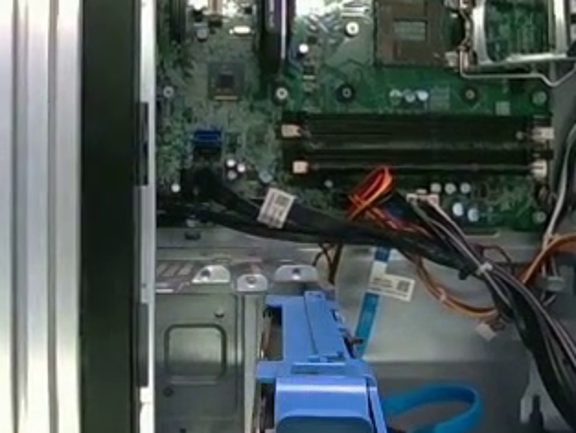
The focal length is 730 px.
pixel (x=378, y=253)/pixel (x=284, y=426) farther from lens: pixel (x=378, y=253)
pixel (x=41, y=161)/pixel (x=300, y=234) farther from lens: pixel (x=41, y=161)
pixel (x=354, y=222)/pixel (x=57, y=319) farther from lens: pixel (x=57, y=319)
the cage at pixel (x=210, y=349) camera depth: 44.3 centimetres
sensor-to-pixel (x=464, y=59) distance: 43.6 centimetres
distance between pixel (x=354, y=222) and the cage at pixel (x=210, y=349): 13.5 centimetres
